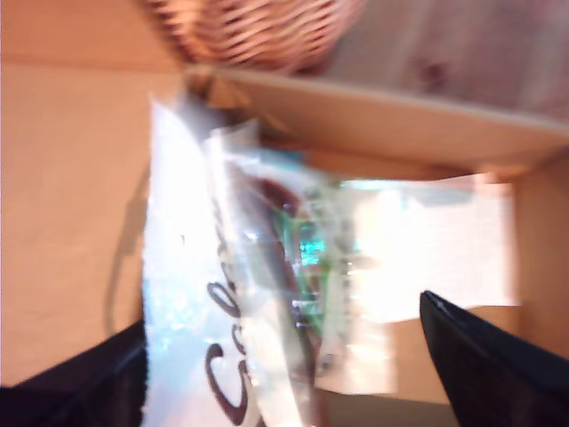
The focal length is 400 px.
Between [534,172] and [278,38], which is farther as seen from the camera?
[534,172]

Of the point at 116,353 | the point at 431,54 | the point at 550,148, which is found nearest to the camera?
the point at 116,353

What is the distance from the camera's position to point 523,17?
0.975 ft

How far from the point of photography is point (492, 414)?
92mm

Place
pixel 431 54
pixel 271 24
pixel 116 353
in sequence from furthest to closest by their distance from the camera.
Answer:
pixel 431 54 > pixel 271 24 > pixel 116 353

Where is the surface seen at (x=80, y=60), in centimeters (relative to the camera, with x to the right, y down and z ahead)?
(-12.9, -9.8, 24.9)

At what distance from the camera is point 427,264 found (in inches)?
9.81

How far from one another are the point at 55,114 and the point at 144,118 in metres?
0.052

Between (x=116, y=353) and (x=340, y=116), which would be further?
(x=340, y=116)

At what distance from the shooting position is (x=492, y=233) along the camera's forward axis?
258mm

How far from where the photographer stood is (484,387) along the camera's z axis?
0.310 feet

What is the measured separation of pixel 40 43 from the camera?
25.0 cm

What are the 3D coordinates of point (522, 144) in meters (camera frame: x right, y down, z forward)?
(0.130, -0.041, 0.227)

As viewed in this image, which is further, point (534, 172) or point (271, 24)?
point (534, 172)

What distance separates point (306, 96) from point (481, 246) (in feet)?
0.484

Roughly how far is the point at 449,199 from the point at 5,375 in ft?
0.894

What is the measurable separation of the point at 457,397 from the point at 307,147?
17.9 cm

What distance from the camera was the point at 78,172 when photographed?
0.236 m

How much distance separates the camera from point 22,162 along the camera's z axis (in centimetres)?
23.5

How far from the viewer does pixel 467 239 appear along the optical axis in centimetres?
25.5

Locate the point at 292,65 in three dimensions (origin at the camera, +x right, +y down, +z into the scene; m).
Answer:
(0.001, -0.085, 0.225)

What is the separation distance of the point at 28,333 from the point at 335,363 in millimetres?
166

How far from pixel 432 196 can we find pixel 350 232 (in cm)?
6.0
